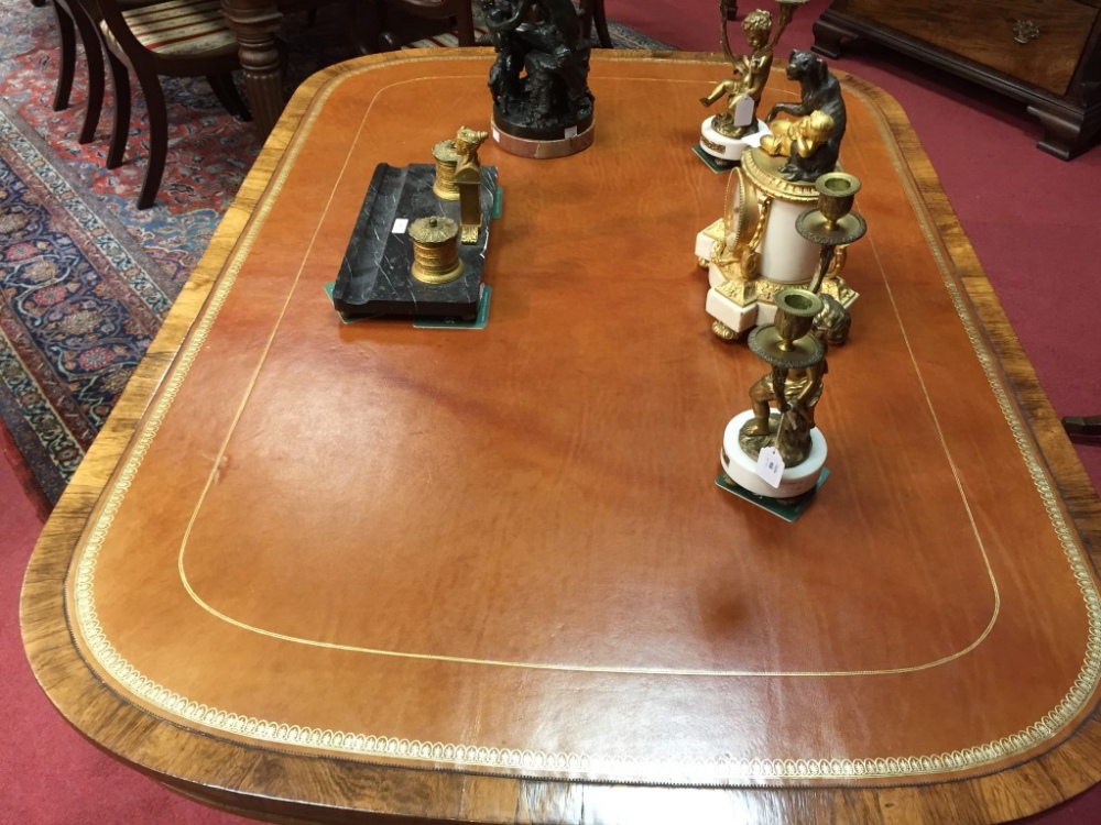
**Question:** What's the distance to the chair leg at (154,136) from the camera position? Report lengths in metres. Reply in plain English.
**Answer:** The chair leg at (154,136) is at a depth of 3.200m.

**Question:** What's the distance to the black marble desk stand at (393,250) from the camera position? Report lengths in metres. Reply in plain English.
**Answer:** The black marble desk stand at (393,250) is at a depth of 1.927m.

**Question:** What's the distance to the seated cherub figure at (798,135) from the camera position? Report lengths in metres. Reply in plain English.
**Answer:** The seated cherub figure at (798,135) is at a depth of 1.710m.

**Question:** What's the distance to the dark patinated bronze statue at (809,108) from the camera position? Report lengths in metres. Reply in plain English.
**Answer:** The dark patinated bronze statue at (809,108) is at a depth of 1.778m.

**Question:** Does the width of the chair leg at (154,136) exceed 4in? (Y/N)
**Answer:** N

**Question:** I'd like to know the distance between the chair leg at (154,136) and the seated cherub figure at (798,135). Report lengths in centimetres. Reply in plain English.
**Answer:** The 3D distance between the chair leg at (154,136) and the seated cherub figure at (798,135) comes to 203.6cm.

